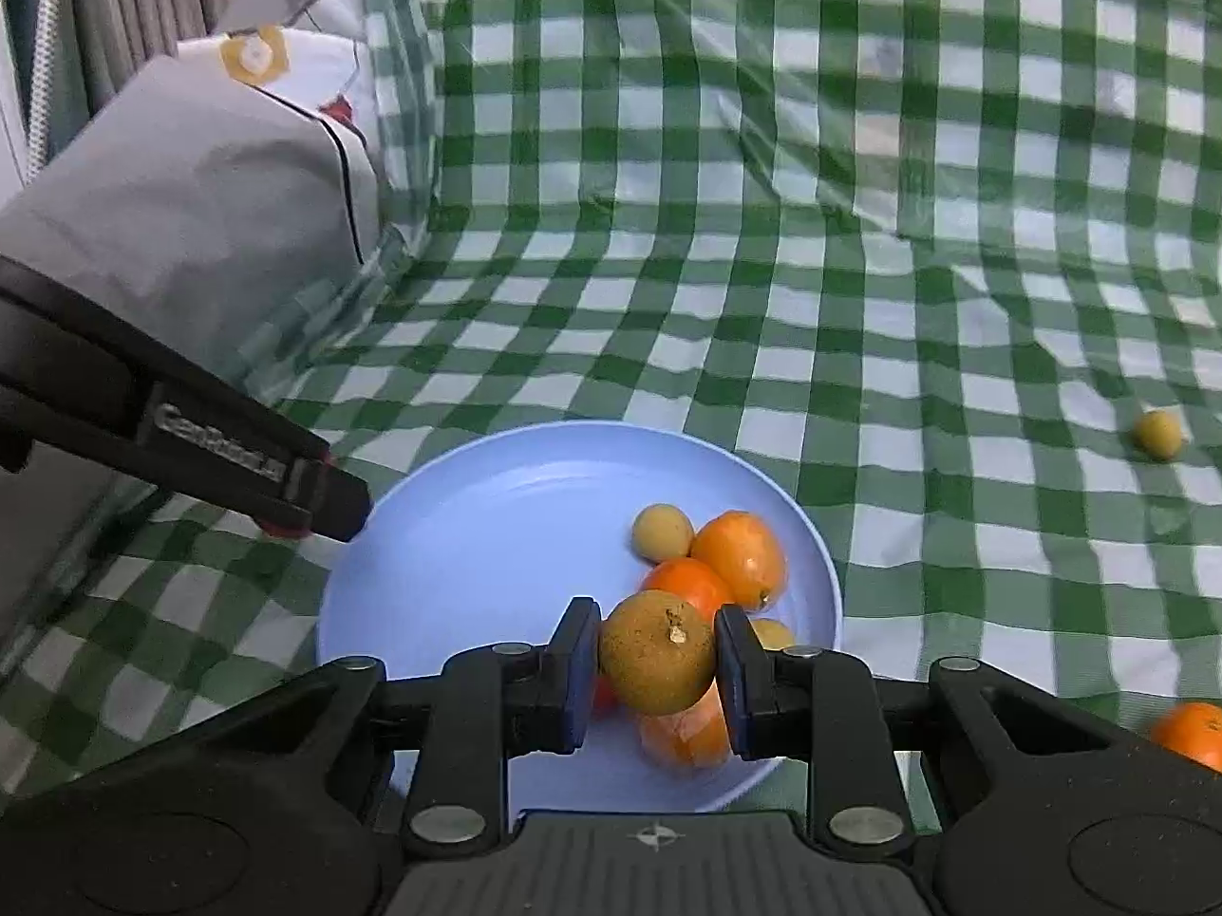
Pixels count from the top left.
If the camera rolled a half turn around its lens axis, which side of the image would the green-and-white checked cloth located at <878, 156> be on, right or left?
Left
If a ripple spread out evenly in all directions from the camera, which object would it pass second, the yellow fruit located at <656, 640> or the orange located at <746, 554>?
The orange
